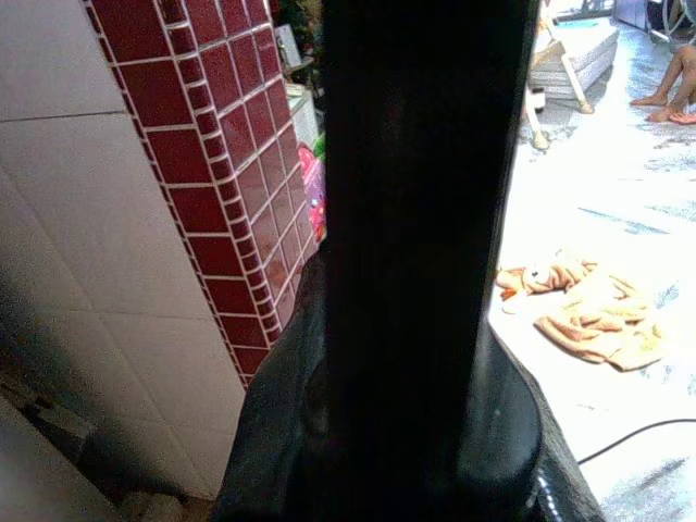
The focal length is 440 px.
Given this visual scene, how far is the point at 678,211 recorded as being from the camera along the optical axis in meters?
1.343

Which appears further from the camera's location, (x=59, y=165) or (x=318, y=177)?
(x=318, y=177)

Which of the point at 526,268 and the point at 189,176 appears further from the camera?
the point at 526,268

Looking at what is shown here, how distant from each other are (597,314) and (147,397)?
3.092 feet

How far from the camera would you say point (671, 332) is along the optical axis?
3.266ft

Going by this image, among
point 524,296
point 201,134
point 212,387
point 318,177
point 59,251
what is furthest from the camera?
point 524,296

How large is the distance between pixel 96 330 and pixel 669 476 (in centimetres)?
94.4

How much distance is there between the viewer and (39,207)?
0.456 metres

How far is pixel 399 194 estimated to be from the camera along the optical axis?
51mm

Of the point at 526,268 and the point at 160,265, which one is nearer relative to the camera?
the point at 160,265

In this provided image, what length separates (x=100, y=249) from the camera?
472mm

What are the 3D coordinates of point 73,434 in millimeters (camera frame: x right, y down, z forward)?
(-452, 287, 719)

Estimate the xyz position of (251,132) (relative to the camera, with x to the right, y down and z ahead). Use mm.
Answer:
(-93, -118, 415)

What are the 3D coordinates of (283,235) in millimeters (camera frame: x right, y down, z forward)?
(-75, -25, 489)

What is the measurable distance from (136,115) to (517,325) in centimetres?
96.2

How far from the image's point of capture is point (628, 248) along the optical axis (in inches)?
48.87

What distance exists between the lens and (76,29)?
325 mm

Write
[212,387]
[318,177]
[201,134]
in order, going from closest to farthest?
[201,134]
[212,387]
[318,177]

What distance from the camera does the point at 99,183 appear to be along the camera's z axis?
41.3cm

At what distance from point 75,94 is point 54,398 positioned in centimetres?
57.7

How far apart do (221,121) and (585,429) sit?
0.863 m

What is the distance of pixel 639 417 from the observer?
854 mm

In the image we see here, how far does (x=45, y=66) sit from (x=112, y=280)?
0.230 m
